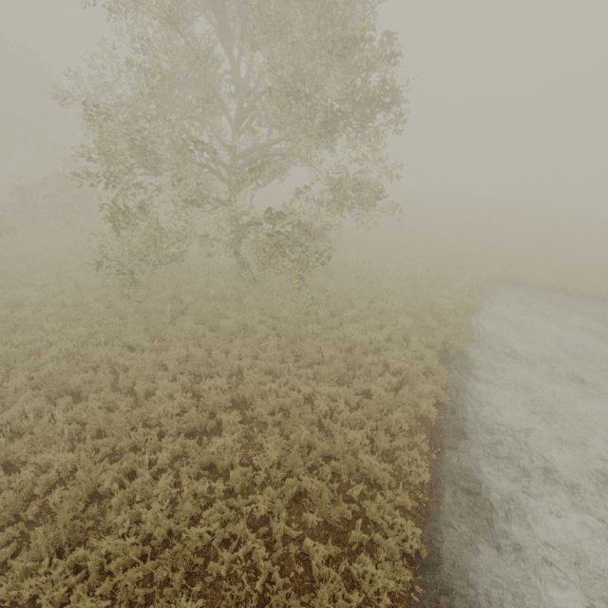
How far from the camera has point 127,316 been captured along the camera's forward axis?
1124 centimetres

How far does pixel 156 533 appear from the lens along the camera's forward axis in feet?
17.4

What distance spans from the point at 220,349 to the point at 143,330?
296 centimetres

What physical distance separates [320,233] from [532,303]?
11292mm

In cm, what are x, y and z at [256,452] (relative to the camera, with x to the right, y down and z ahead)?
(-108, 342, 699)

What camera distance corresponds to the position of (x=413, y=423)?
7629 millimetres

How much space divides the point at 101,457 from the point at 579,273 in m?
24.7

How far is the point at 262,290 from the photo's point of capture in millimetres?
13734

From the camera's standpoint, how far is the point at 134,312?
38.1 feet

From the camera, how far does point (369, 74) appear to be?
820cm

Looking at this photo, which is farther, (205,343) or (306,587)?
(205,343)

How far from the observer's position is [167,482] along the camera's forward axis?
233 inches

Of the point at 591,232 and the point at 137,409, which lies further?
the point at 591,232

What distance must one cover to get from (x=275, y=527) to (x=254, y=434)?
2.21 metres

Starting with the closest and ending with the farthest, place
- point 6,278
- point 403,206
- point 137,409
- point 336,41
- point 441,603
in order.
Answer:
point 441,603, point 137,409, point 336,41, point 6,278, point 403,206

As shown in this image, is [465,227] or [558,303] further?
[465,227]

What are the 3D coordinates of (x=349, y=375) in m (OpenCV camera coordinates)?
(1.39, 2.20, 9.34)

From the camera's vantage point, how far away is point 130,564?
504cm

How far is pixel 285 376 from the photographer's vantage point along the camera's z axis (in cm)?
915

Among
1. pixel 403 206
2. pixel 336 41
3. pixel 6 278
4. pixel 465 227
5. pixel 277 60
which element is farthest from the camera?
pixel 403 206

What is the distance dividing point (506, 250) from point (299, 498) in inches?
914
